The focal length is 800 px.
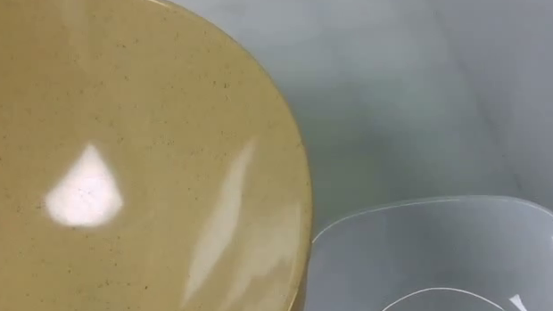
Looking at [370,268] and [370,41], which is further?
[370,41]

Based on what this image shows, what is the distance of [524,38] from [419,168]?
0.079m

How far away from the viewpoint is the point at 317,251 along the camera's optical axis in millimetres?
321

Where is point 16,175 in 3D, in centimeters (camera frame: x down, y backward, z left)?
(0.8, -33.3, 10.6)

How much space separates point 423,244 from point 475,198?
2.9 centimetres

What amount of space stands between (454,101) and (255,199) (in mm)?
192

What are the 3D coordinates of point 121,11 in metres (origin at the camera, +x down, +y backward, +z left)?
(-0.055, -0.315, 0.059)

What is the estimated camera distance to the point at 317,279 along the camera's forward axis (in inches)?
12.55

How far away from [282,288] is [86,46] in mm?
143

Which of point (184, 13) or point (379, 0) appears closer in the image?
point (184, 13)

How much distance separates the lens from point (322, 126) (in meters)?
0.420

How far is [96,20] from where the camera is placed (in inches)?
12.57

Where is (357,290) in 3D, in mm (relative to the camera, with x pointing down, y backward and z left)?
(55, -325, -33)

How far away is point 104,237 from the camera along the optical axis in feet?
1.069

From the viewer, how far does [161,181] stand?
0.317m

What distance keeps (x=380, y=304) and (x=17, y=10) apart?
0.613ft

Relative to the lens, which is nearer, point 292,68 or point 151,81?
point 151,81

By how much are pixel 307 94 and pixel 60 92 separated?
0.486 feet

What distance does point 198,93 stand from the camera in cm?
30.2

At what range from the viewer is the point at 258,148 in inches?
10.88

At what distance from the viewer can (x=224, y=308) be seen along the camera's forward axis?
266 mm
